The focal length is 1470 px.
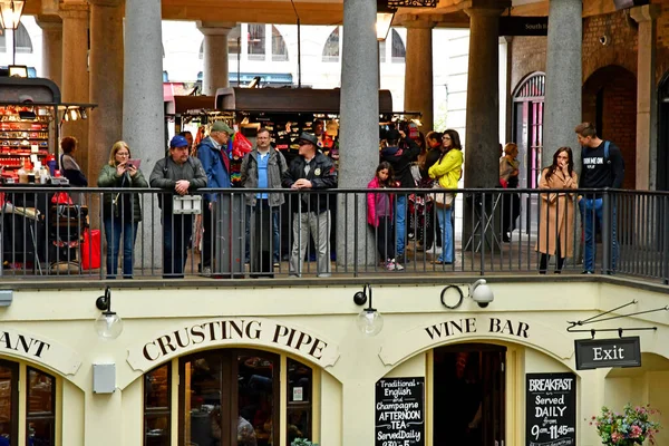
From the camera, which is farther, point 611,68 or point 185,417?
point 611,68

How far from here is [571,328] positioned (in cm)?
1619

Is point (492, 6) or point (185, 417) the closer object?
point (185, 417)

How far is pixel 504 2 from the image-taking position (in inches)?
851

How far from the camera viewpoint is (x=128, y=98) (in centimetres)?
1594

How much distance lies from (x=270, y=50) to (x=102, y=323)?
41470mm

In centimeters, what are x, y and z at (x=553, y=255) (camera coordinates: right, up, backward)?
(247, -37, -1666)

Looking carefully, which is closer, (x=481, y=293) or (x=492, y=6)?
(x=481, y=293)

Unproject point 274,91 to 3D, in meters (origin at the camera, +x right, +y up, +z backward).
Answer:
(-0.89, 1.96, -22.03)

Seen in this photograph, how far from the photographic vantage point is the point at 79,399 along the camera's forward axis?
15.2 meters

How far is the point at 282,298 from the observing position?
50.8ft

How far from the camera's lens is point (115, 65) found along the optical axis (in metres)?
22.8

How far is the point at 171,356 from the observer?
15305 millimetres

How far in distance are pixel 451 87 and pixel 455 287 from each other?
1794cm

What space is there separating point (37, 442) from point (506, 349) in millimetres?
5276

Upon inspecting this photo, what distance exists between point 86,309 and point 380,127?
8.48m

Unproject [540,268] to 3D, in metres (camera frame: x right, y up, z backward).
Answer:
(2.29, -0.50, -16.42)

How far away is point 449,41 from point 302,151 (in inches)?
725

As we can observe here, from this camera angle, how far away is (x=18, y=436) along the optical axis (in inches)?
615

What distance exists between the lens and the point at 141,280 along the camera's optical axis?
49.6ft

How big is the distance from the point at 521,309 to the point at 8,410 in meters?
5.61
